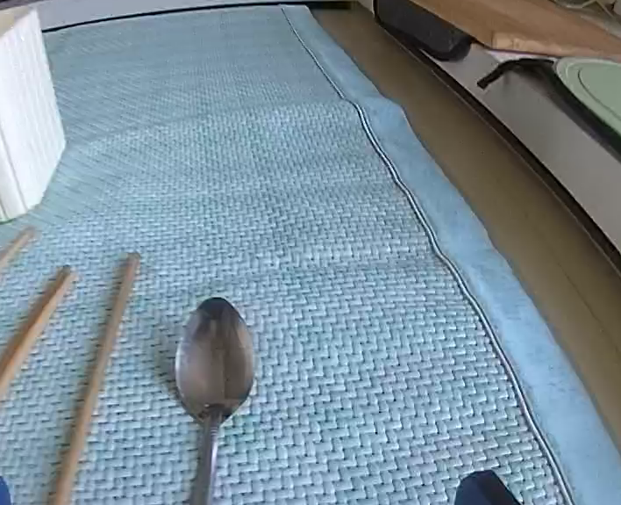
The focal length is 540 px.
Estimate the camera's range to the surface at x=540, y=336. Answer in mm. 268
The surface at x=237, y=383 is how far from the surface at x=148, y=14 in mm? 716
Length of the straight line joining the surface at x=1, y=342 and the surface at x=540, y=336 in mm? 288
Tell me the distance from the viewpoint to the surface at x=153, y=173. Answer in mm. 380
Are the camera and the surface at x=148, y=14 separated by more than 1300 mm? (Y/N) N
